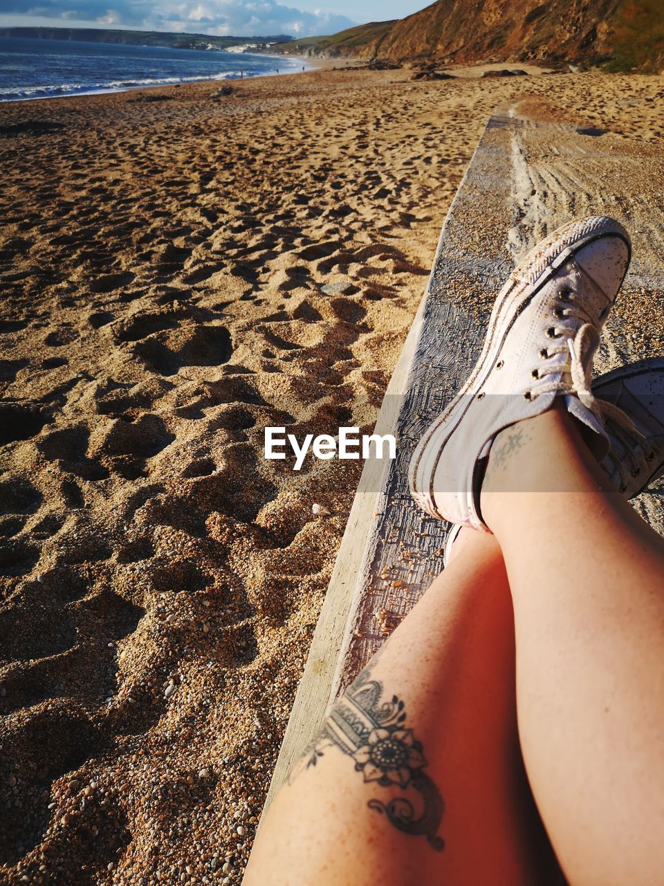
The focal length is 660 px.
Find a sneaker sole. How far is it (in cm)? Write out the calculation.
Location: (499, 332)
Edges: (411, 492), (591, 218)
Size in the image = sqrt((591 - 411)**2 + (492 - 218)**2) = 328 px
Actual size ~ 24.0 cm
Distance = focal length * actual size / size in the image = 660 * 24.0 / 328 = 48.3 cm
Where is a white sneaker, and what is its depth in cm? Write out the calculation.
Location: (525, 361)
Edges: (429, 513), (613, 221)
Size in the image = sqrt((613 - 429)**2 + (513 - 221)**2) = 345 px
Actual size ~ 23.0 cm
Distance = focal length * actual size / size in the image = 660 * 23.0 / 345 = 44.0 cm
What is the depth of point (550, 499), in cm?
32.9
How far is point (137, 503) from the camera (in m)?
0.528
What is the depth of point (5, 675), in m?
0.405
